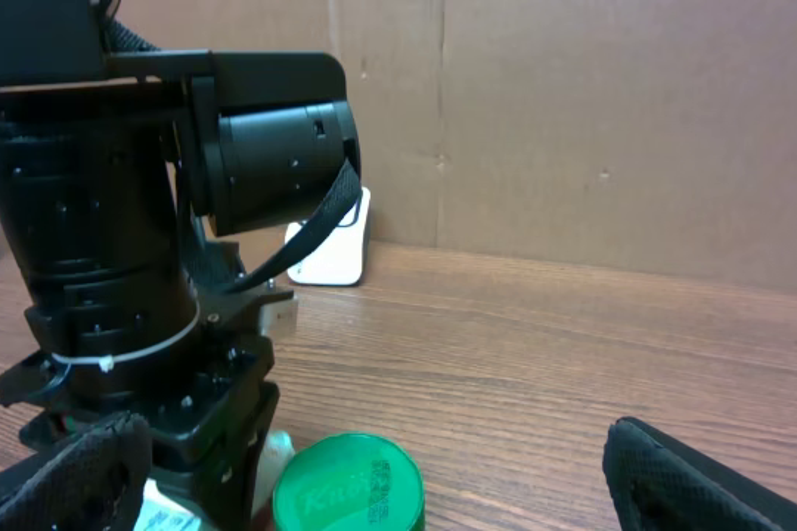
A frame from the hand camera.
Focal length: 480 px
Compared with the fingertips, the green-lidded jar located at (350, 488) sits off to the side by 1.2 centimetres left.
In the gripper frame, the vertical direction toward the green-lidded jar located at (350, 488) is down.
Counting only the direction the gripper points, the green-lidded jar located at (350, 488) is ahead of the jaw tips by 7.5 centimetres.
